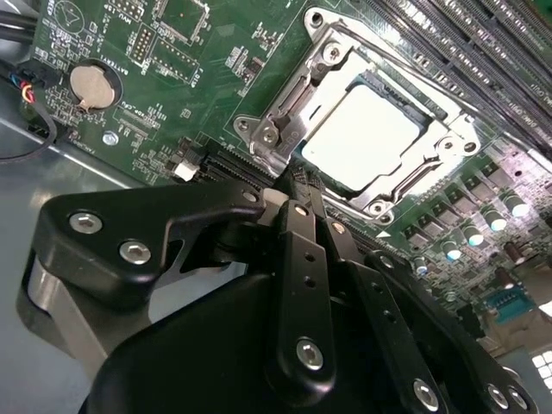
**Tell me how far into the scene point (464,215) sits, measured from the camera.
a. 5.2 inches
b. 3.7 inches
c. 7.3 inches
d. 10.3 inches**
c. 7.3 inches

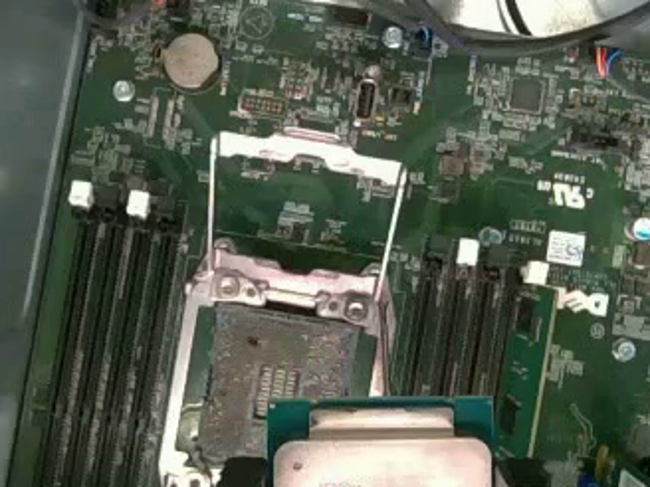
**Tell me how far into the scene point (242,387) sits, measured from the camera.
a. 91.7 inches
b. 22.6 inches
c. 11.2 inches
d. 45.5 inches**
c. 11.2 inches

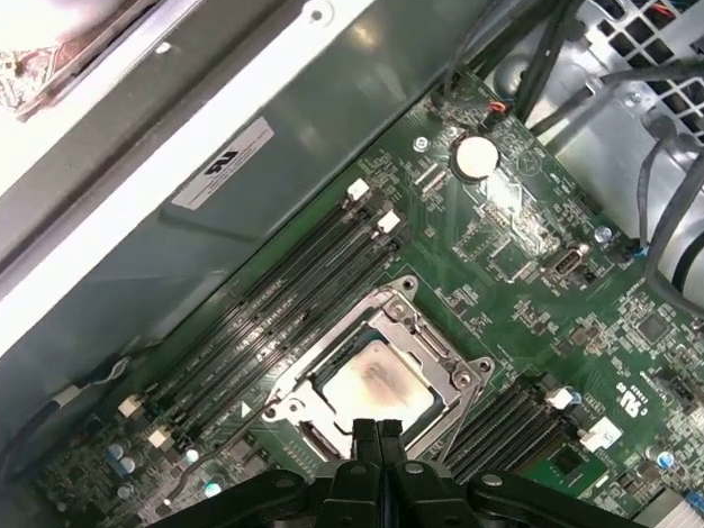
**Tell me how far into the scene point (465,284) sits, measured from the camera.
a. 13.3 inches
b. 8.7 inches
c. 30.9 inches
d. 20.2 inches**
b. 8.7 inches

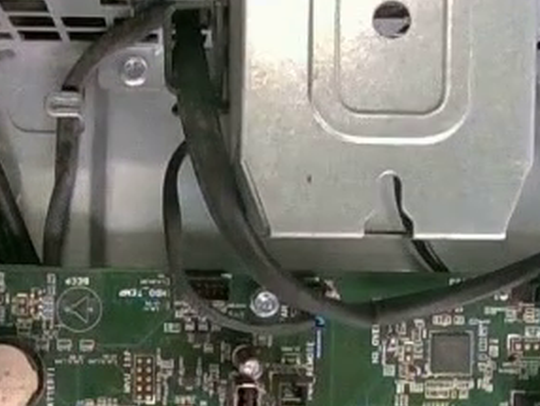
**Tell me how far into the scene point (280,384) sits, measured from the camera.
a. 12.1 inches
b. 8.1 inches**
b. 8.1 inches

